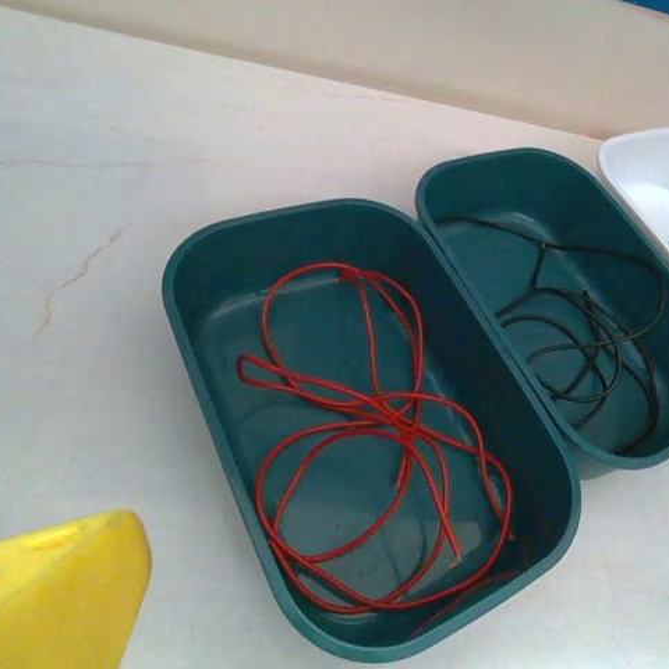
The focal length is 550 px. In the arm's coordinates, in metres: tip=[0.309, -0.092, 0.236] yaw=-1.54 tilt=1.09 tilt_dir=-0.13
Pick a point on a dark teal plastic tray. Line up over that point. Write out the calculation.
Dark teal plastic tray: pixel (223, 268)
Spot straight below the gripper: (310, 639)
Gap right in the image ≈ -0.071 m
Gap up in the image ≈ 0.197 m
Image right, in the arm's axes = (cos(yaw), sin(yaw)) = (cos(-1.54), sin(-1.54)) = (0.031, -1.000)
Image up, in the arm's axes = (-sin(yaw), cos(yaw)) = (1.000, 0.031)
Move = gap right * image right + gap up * image up = -0.071 * (0.031, -1.000) + 0.197 * (1.000, 0.031) = (0.195, 0.077) m
Target = tip + move = (0.309, -0.092) + (0.195, 0.077) = (0.504, -0.015) m
Distance to move = sqrt(0.195^2 + 0.077^2) = 0.210 m
Lined up before the move (within 0.02 m)? 0.210 >= 0.02, so no
